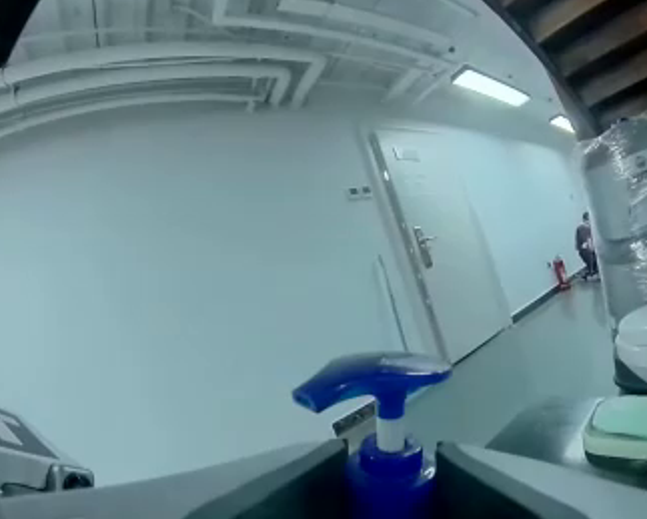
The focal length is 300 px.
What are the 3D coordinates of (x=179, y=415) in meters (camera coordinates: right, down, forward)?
(-0.774, 0.773, 1.427)

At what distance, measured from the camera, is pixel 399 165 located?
2.402m

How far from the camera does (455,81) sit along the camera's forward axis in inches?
88.15

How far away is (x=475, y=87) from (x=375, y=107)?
36.89 inches

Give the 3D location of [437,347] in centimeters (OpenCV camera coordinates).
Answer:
(84.2, 66.3, 208.2)

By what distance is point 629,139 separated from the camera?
27.77 inches

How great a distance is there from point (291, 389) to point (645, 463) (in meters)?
1.700

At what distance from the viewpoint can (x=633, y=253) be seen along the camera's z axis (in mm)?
738

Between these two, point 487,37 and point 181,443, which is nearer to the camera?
point 181,443

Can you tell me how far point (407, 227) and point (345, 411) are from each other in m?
1.405

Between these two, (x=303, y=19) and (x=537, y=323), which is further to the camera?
(x=537, y=323)

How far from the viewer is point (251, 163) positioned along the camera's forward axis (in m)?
1.972

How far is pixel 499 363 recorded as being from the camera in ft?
6.260

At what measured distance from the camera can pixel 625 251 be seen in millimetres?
768

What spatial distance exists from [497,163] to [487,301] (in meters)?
1.745

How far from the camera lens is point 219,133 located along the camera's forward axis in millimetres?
1947

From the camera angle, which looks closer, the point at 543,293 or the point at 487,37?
the point at 487,37

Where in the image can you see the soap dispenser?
[375, 385]
